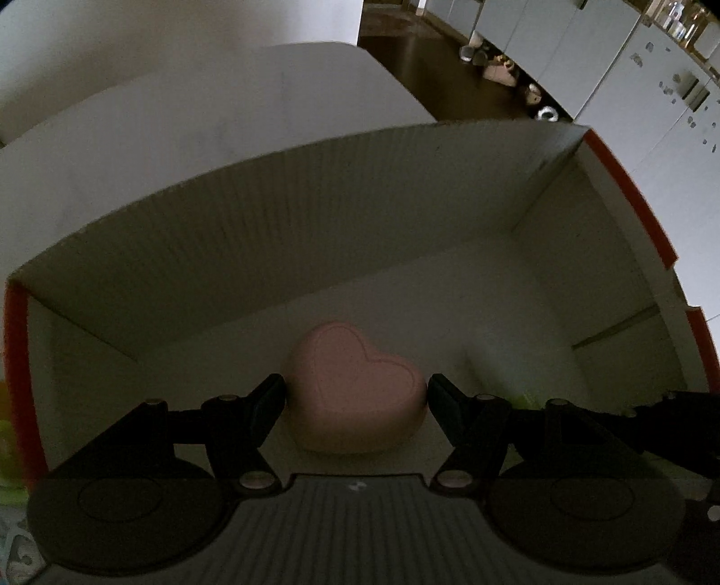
Prompt: How far back from the lens is the pink heart-shaped block near 355,389?
[a] 0.264 meters [b] 0.499 meters [c] 0.140 meters [d] 0.941 meters
Response: [c] 0.140 meters

Prompt: What's the depth to the white box near 269,216?
[a] 0.123 meters [b] 0.031 meters [c] 0.061 meters
Response: [a] 0.123 meters

Prompt: Give me the range from the camera to pixel 479,64.
[a] 0.911 meters [b] 1.693 meters [c] 3.149 meters
Response: [b] 1.693 meters

Prompt: I'd like to know which is nearer the camera: pixel 492,78 or pixel 296,263.
[a] pixel 296,263 [b] pixel 492,78
Response: [a] pixel 296,263

Prompt: Find the distance between pixel 294,33 and the camera.
[a] 1.673 meters [b] 0.800 meters [c] 0.382 meters
Response: [b] 0.800 meters

Prompt: Pixel 610,317 and pixel 125,109: which one is nearer to the camera?
[a] pixel 125,109 [b] pixel 610,317
Response: [b] pixel 610,317

Prompt: Along the viewing direction, how far away is pixel 410,234?
[a] 0.091 meters [b] 0.046 meters [c] 0.023 meters [d] 0.181 meters
Response: [d] 0.181 meters

